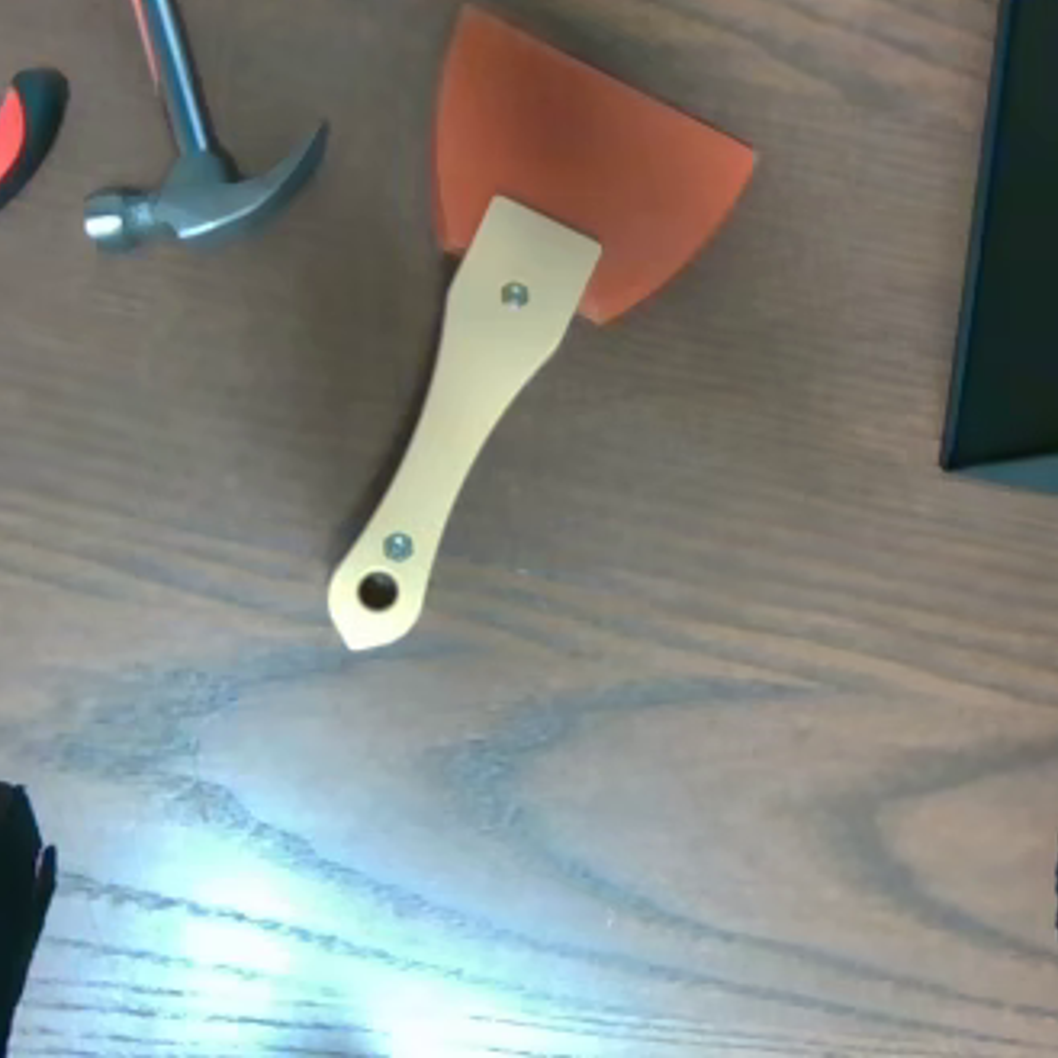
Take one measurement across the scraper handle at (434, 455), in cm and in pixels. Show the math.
Actual size ≈ 12.6 cm
Edges: (344, 638), (552, 221)
Size in pixels = √((552 − 344)² + (638 − 221)²) = 466 px
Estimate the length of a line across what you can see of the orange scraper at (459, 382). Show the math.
Actual size ≈ 17.5 cm
Edges: (336, 625), (613, 80)
Size in pixels = √((613 − 336)² + (625 − 80)²) = 611 px
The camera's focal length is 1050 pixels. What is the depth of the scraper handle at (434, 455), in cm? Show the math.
Distance from the camera = focal length × actual size / size in pixels = 1050 × 12.6 / 466 = 28.4 cm
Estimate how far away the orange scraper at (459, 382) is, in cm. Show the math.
Distance from the camera = focal length × actual size / size in pixels = 1050 × 17.5 / 611 = 30.1 cm
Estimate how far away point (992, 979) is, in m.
0.30
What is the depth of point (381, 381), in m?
0.29
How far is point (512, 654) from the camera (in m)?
0.29
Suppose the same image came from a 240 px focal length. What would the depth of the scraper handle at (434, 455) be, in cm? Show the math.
Distance from the camera = focal length × actual size / size in pixels = 240 × 12.6 / 466 = 6.5 cm
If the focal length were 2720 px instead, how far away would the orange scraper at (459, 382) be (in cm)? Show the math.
Distance from the camera = focal length × actual size / size in pixels = 2720 × 17.5 / 611 = 77.9 cm
